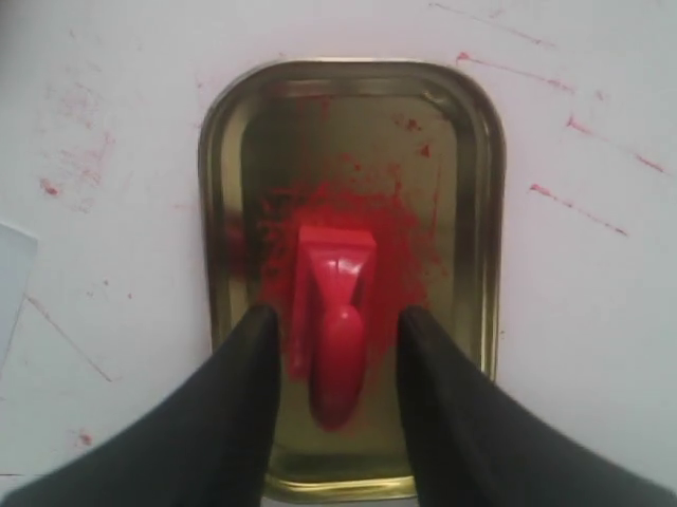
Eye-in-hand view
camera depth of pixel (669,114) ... 6 in
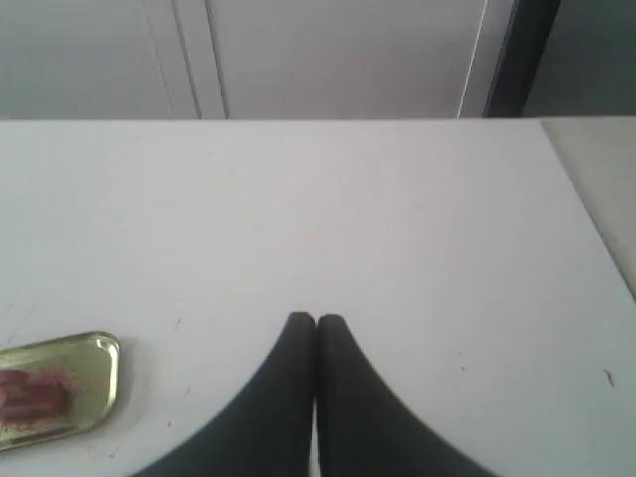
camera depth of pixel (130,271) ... 19 in
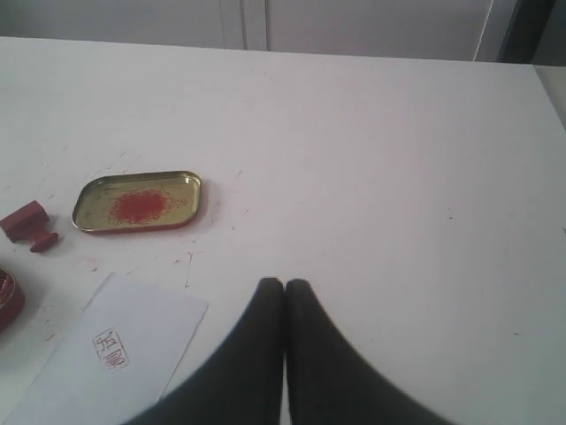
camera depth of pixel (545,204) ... 19 in
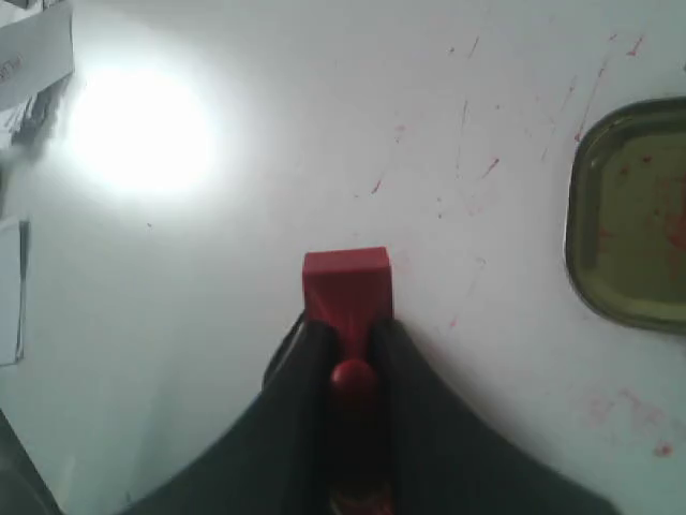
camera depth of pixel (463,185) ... 10 in
